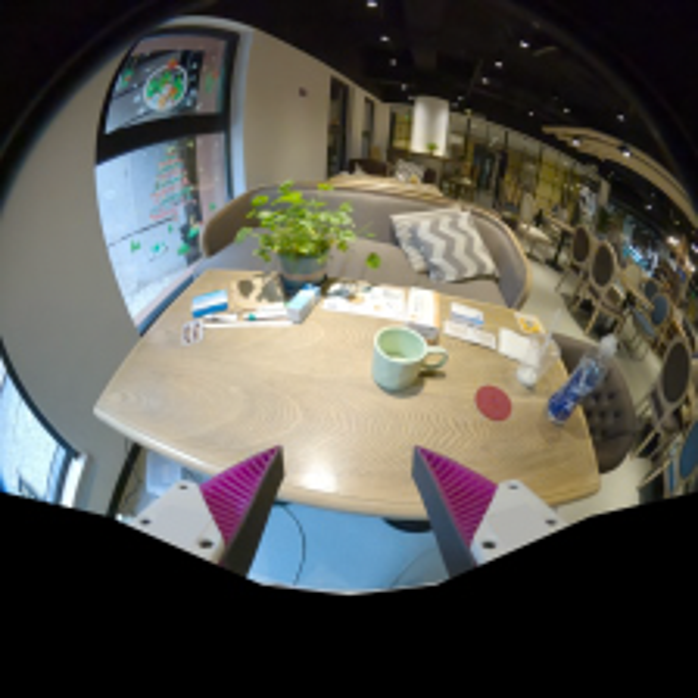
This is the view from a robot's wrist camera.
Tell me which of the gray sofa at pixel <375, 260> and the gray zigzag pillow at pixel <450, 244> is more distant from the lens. the gray zigzag pillow
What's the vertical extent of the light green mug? roughly 3.1in
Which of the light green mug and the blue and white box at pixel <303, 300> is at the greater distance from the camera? the blue and white box
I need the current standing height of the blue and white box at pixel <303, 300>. roughly 1.6in
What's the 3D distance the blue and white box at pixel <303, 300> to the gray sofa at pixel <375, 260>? roughly 9.5in
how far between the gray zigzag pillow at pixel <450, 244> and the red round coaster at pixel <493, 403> roughly 41.3in
